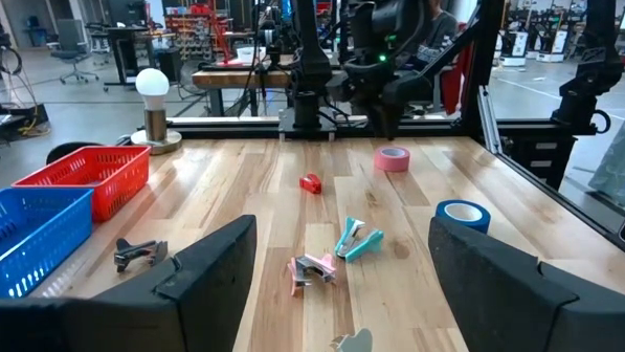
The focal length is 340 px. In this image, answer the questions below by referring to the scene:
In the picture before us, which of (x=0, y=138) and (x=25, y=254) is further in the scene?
(x=0, y=138)

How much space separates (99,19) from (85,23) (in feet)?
0.730

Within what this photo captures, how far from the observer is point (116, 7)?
3807mm

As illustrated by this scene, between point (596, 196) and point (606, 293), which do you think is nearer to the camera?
point (606, 293)

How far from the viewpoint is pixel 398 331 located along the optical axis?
0.285m

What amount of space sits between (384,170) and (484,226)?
0.722 feet

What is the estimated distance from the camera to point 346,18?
1.809 ft

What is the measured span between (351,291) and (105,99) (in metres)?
4.917

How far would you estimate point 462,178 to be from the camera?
0.554 m

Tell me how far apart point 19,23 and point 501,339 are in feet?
19.498

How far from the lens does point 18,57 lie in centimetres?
346.1

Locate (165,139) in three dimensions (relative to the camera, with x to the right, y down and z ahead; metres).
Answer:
(-0.298, -0.073, 0.689)

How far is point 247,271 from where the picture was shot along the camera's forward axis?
0.096 m

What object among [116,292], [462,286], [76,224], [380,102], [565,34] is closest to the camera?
[116,292]

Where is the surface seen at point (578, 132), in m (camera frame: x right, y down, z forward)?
(0.571, -0.093, 0.718)

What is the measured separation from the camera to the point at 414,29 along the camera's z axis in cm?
46.1

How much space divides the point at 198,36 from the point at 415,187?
356.1cm

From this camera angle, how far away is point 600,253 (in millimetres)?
377

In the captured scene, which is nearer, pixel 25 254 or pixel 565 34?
pixel 25 254

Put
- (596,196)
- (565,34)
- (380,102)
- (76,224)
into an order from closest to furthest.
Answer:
(76,224) < (380,102) < (596,196) < (565,34)

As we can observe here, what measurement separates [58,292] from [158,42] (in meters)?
4.232

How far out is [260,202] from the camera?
1.618ft

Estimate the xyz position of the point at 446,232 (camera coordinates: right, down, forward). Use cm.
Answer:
(3.8, 1.6, 9.6)
